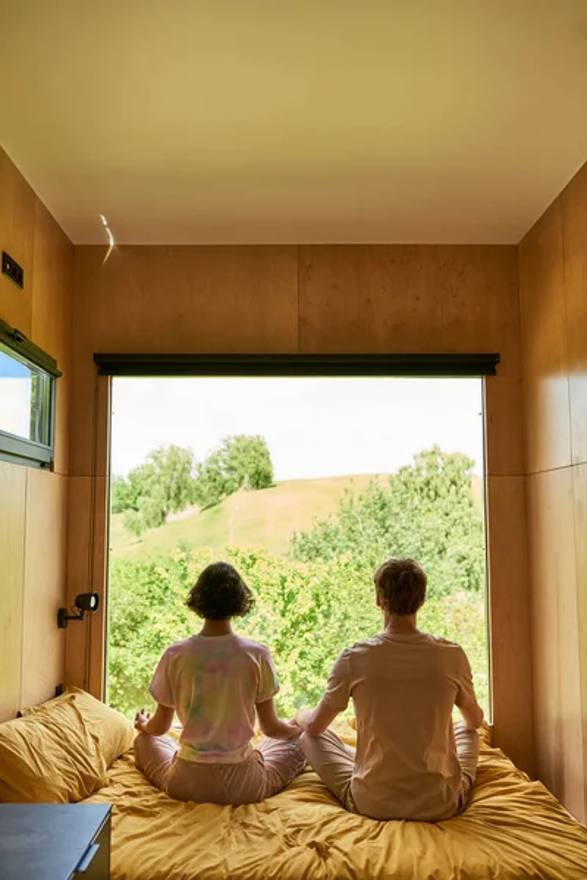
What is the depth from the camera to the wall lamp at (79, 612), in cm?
350.0
